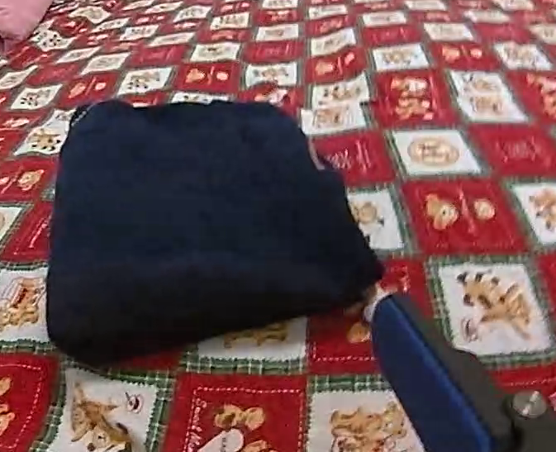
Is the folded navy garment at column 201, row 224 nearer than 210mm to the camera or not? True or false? false
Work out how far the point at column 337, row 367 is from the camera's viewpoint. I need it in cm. about 32.3cm
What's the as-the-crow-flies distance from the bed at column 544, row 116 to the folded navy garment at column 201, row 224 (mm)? about 419mm
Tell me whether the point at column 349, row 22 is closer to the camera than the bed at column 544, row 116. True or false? false
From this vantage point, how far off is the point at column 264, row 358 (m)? about 0.333m
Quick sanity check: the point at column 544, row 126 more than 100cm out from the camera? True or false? false
